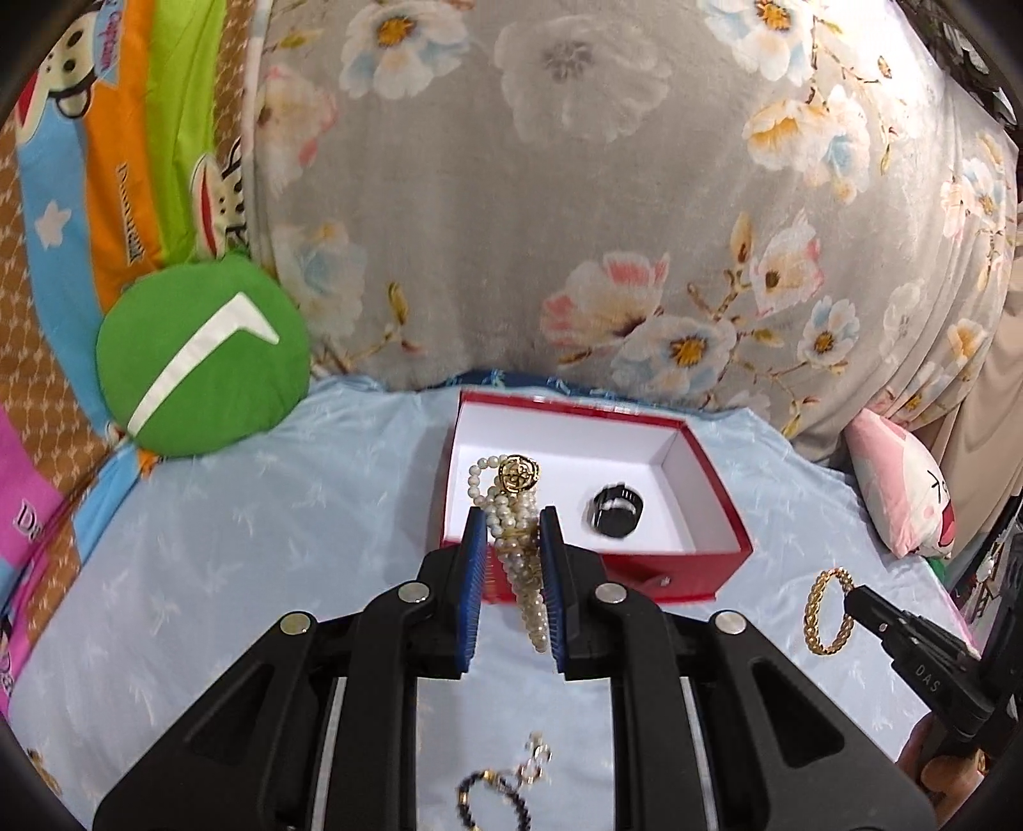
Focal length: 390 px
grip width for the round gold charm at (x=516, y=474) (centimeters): 1.4
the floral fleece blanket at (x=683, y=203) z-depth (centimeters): 44.7
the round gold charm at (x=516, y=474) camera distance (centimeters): 13.2
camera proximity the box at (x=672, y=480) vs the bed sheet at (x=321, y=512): bed sheet
